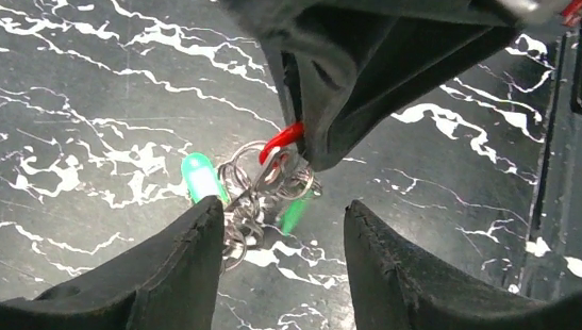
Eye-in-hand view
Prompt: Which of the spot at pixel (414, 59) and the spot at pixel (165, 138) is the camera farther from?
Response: The spot at pixel (165, 138).

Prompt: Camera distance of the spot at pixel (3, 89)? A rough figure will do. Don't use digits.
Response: Three hundred twenty-three millimetres.

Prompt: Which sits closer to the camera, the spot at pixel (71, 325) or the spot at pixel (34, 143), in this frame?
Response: The spot at pixel (71, 325).

